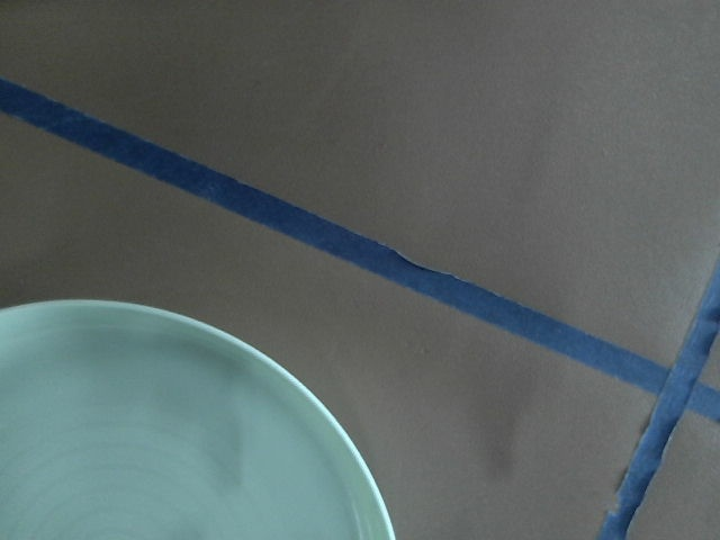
Input: What's the depth of the point at <161, 304> in this frame? (Unit: meters) Round it.
Output: 0.17 m
Input: Please tell me the depth of the point at <637, 272> as seen from the camera. (Unit: meters) Round it.
Output: 0.17 m
Input: the camera and the point at <460, 393> less than 0.09 m apart?
Output: no
Input: Guess how far the point at <136, 468> is from the lens. (Unit: meters) Round it.
Output: 0.16 m
Input: Would you say the point at <612, 388> sits under 0.07 m away from the camera?
Output: no
Input: what is distance of the point at <489, 149> to the camera
(Unit: meters) Round it.
Output: 0.17 m
Input: the depth at the point at <297, 512>? (Unit: meters) Round it.
Output: 0.16 m
